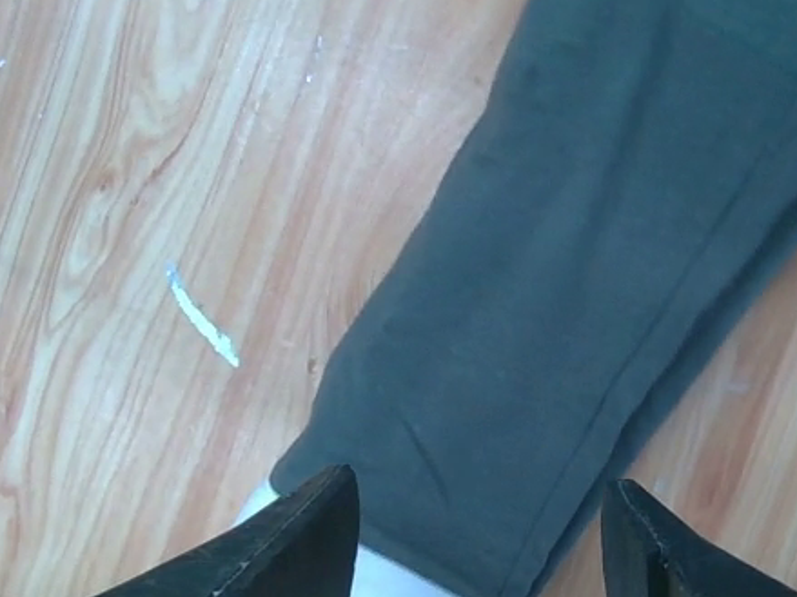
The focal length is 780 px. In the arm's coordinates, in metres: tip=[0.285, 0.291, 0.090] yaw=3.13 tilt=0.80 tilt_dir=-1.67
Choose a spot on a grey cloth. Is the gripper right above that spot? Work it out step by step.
Grey cloth: at (705, 88)
Spot straight below the gripper: (468, 451)
Offset right in the picture ~ 0.061 m
Offset up in the picture ~ 0.094 m
Picture right, in the arm's axes = (cos(yaw), sin(yaw)) = (cos(3.13), sin(3.13)) = (-1.000, 0.012)
Picture up, in the arm's axes = (-sin(yaw), cos(yaw)) = (-0.012, -1.000)
Move = offset right * picture right + offset up * picture up = 0.061 * (-1.000, 0.012) + 0.094 * (-0.012, -1.000) = (-0.062, -0.093) m
New position = tip + move = (0.285, 0.291) + (-0.062, -0.093) = (0.223, 0.198) m
Length of the move = sqrt((-0.062)**2 + (-0.093)**2) = 0.112 m
Lined up (within 0.02 m)? 0.112 >= 0.02, so no
